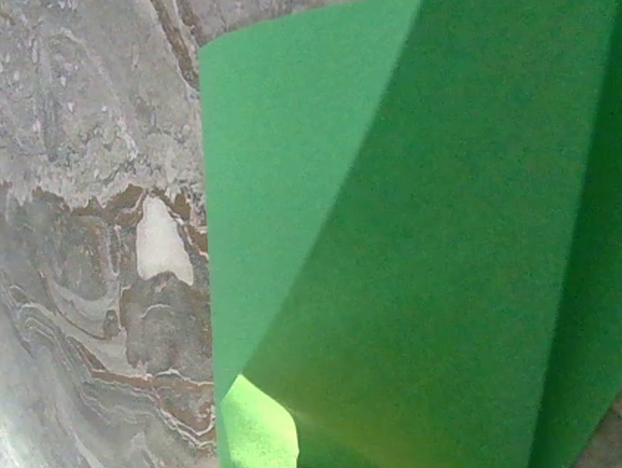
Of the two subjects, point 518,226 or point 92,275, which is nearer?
point 518,226

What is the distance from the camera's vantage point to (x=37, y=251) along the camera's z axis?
16.6 centimetres

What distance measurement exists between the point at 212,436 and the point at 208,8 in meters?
0.079

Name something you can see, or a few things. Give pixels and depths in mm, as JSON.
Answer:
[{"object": "folded paper", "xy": [470, 223], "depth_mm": 67}]

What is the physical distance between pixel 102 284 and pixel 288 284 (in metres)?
0.069

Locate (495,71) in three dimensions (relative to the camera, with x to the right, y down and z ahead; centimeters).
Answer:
(2.0, -1.7, 6.4)

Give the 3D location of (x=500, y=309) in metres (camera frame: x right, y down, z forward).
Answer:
(0.021, 0.009, 0.066)

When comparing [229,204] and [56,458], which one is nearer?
[229,204]

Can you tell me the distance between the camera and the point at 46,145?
15.2cm

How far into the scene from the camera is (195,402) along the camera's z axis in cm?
11.4

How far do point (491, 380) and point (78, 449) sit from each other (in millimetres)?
140

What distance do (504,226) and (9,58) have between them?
0.505 ft

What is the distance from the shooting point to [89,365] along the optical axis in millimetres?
150

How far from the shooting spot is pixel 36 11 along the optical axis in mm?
146

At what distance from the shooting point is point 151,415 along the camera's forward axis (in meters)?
0.128

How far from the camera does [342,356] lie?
82 mm

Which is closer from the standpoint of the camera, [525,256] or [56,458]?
[525,256]

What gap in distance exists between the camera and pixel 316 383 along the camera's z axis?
8.7 centimetres
